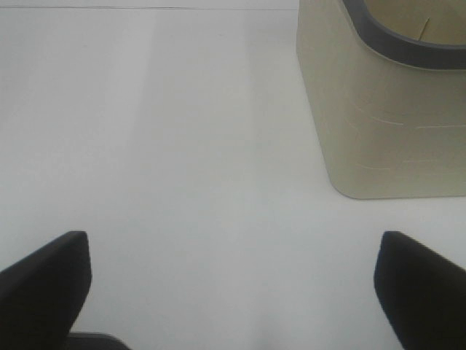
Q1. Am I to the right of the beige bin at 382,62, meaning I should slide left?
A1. No

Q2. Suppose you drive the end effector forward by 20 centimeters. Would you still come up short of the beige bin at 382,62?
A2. No

